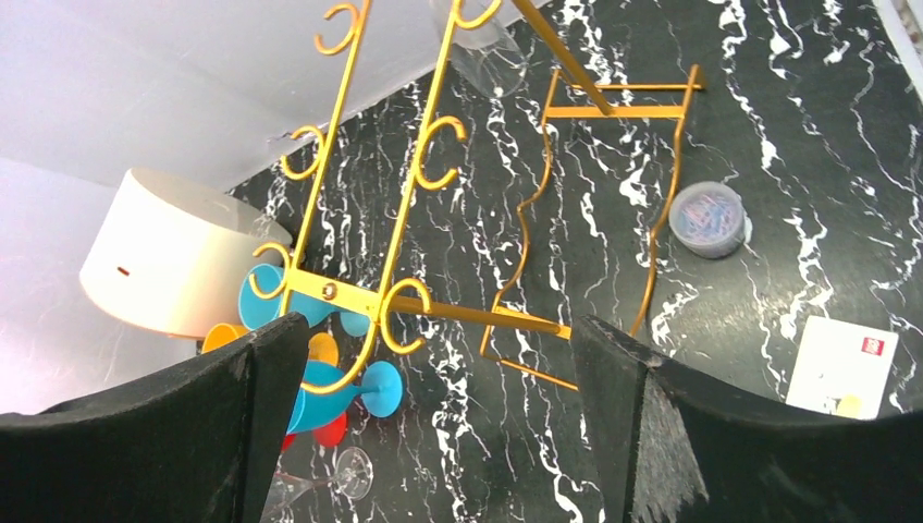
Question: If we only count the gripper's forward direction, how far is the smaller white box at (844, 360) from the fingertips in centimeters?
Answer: approx. 8.8 cm

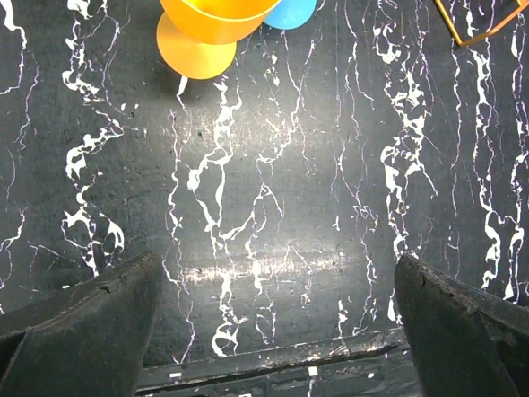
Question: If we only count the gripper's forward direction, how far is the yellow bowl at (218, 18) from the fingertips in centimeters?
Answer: approx. 14.2 cm

